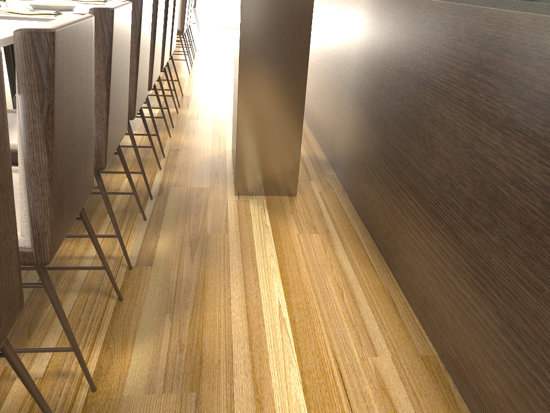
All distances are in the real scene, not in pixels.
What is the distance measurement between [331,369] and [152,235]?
38.3 inches

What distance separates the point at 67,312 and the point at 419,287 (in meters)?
1.15

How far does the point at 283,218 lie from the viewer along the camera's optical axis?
2204mm

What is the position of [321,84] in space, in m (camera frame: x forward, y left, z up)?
(3.15, -0.31, 0.68)

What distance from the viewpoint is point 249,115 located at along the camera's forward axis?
2.23 metres

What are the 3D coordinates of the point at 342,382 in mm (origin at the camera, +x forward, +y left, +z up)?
(1329, -188, -545)

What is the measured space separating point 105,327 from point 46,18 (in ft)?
5.40

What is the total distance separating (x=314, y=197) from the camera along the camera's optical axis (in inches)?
95.9

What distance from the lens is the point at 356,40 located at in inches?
92.7

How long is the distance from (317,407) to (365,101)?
1397 millimetres

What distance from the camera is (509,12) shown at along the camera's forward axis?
1118mm

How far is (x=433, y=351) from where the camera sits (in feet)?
4.79

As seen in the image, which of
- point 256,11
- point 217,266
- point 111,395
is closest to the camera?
point 111,395

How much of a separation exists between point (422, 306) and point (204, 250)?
85cm

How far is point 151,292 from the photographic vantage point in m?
1.64

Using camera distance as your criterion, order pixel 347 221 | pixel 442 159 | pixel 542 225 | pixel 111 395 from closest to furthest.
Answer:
pixel 542 225, pixel 111 395, pixel 442 159, pixel 347 221

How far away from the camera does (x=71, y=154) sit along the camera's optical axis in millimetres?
1129

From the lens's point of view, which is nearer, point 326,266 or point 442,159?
point 442,159

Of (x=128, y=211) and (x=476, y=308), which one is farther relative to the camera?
(x=128, y=211)

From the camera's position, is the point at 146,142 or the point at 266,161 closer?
the point at 266,161

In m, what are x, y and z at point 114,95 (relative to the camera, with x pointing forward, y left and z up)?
(1.58, 0.53, 0.30)

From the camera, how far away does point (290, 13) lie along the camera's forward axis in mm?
2064

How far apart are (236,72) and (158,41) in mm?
600
